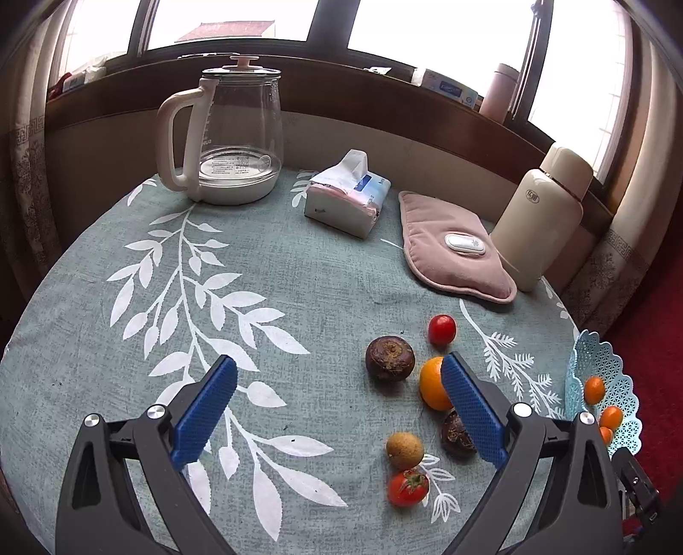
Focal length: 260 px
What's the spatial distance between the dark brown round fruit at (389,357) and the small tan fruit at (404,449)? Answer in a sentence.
They're about 72 mm apart.

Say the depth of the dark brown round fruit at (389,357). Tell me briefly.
Estimated at 193 mm.

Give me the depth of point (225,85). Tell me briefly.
Approximately 228 mm.

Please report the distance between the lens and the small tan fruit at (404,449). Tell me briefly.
141 mm from the camera.

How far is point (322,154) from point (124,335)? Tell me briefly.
roughly 462 mm

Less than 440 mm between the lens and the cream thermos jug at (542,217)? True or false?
true

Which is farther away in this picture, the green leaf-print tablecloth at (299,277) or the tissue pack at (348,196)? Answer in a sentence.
That would be the tissue pack.

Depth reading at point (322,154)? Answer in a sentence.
It's 483 mm away.

